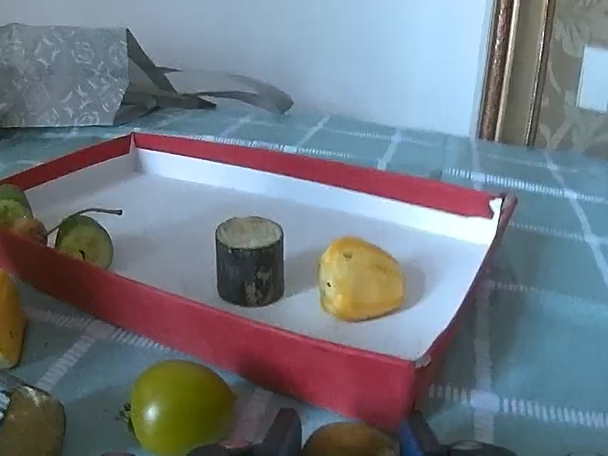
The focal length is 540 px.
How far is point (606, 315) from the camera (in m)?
0.29
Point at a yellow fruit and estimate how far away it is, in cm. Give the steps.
Location: (358, 279)
Endpoints: (317, 279), (405, 279)
Span in pixels = 405 - 317 = 88 px
Real span ≈ 4.4 cm
Distance from the camera = focal length * real span / span in pixels = 540 * 4.4 / 88 = 27.0 cm
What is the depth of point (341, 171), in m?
0.37
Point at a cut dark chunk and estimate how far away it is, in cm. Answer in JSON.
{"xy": [6, 435], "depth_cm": 14.0}
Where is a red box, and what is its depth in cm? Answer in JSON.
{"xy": [194, 324], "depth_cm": 20.9}
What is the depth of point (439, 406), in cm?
21.3
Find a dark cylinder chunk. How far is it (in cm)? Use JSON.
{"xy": [249, 260], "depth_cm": 25.1}
